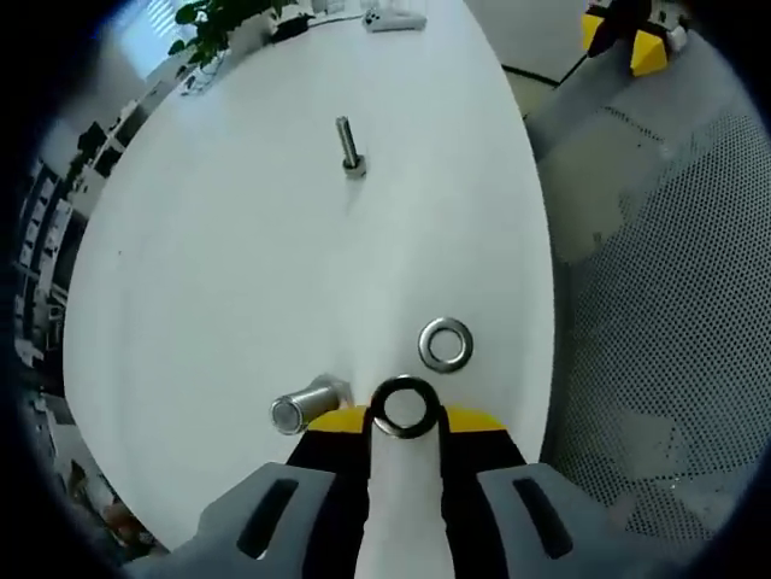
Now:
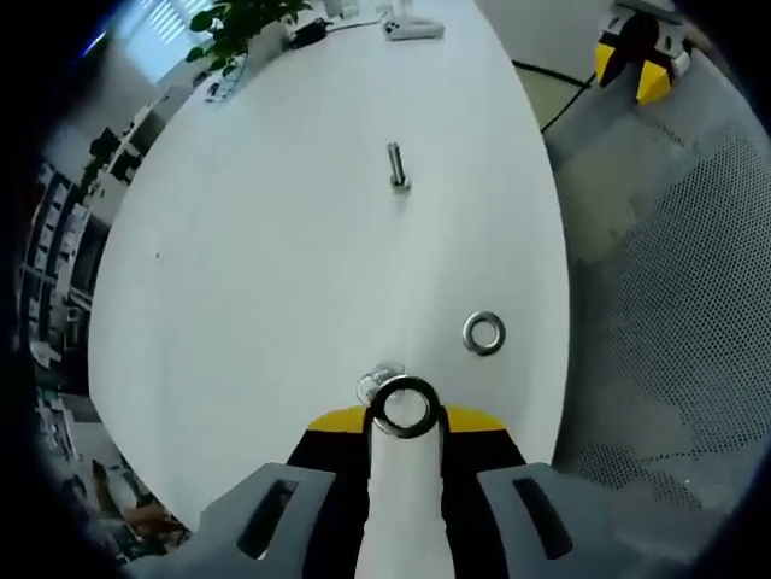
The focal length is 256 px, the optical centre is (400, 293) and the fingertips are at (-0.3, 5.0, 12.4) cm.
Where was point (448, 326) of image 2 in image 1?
[406, 335]
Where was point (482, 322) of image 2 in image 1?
[445, 331]
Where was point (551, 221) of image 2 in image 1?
[533, 213]
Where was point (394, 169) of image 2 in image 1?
[346, 150]
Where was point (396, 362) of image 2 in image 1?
[336, 377]
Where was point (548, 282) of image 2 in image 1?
[528, 283]
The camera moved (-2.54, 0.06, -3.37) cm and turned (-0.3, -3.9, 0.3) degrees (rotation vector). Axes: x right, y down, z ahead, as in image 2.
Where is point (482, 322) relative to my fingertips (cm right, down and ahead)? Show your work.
Same point in image 1: (445, 331)
Lens distortion: too large to triangulate
Depth ~ 20.6 cm
Right of the camera ~ 6.9 cm
Down from the camera ~ 2.4 cm
Offset = (right, down, depth) - fingertips = (6.9, 2.4, 20.6) - (-0.3, 5.0, 12.4) = (7.2, -2.6, 8.2) cm
Would closing now pinch that exact spot? no
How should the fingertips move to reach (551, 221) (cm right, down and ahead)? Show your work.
Same point in image 1: (533, 213)
Lens distortion: too large to triangulate
Depth ~ 21.9 cm
Right of the camera ~ 15.2 cm
Down from the camera ~ -7.3 cm
Offset = (right, down, depth) - fingertips = (15.2, -7.3, 21.9) - (-0.3, 5.0, 12.4) = (15.5, -12.3, 9.5) cm
Would closing now pinch that exact spot? no
